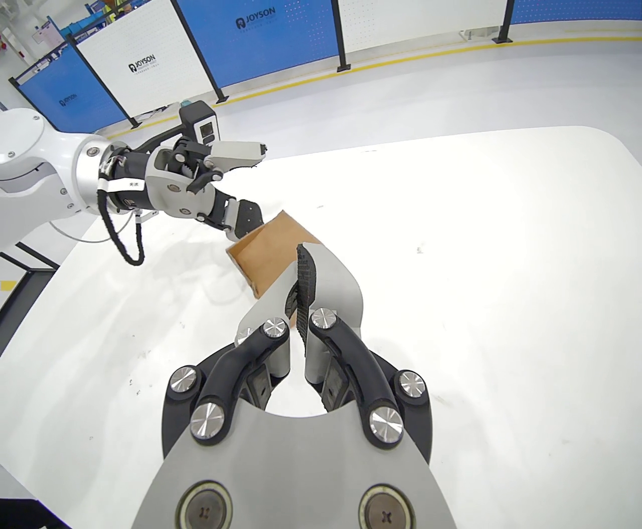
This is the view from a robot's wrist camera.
Is it the spot at (109,60) or the tag at (131,183) that's farther from the camera?
the spot at (109,60)
Is it the spot at (276,58) or the spot at (379,138) that's farther from the camera?
the spot at (276,58)
Is it the spot at (50,206) or the spot at (196,398) that's farther from the camera?
the spot at (50,206)
